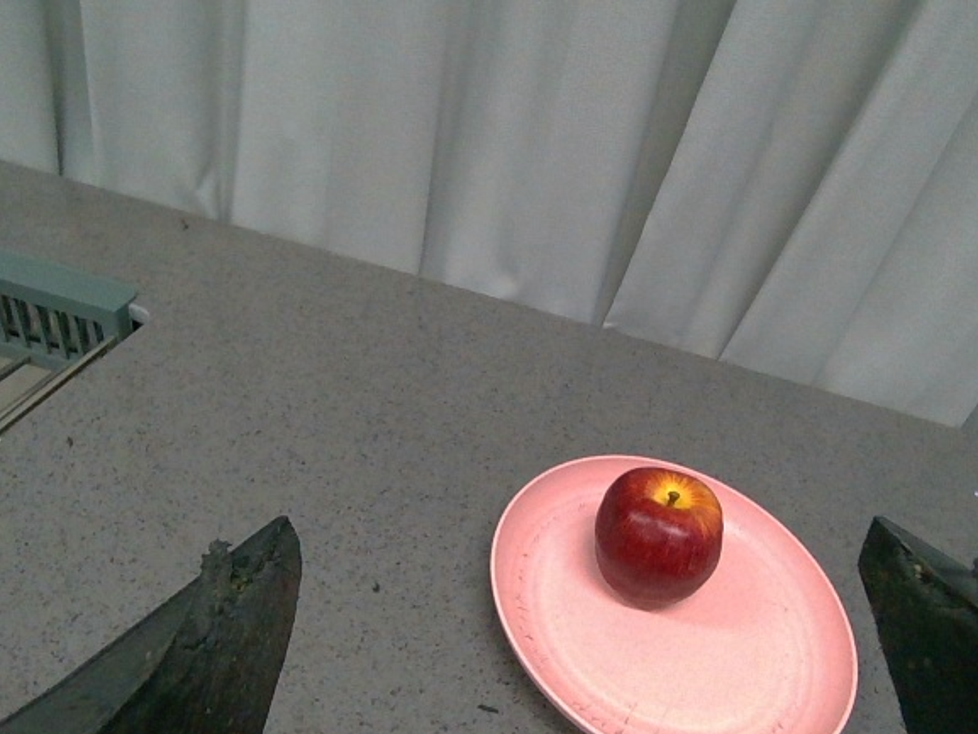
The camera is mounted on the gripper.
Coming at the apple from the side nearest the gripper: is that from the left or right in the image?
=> left
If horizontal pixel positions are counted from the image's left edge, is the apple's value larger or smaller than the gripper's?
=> larger
